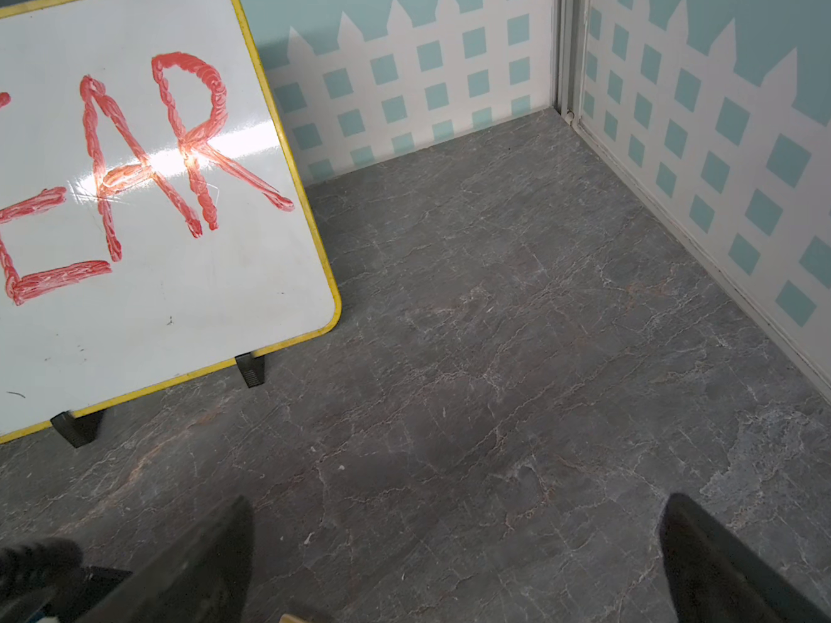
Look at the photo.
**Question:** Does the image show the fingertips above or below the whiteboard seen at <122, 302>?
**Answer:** below

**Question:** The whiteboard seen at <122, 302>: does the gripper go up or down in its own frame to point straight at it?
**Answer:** down

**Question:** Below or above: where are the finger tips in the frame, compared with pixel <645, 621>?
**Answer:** above

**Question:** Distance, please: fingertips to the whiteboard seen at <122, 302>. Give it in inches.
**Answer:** around 14.9 inches

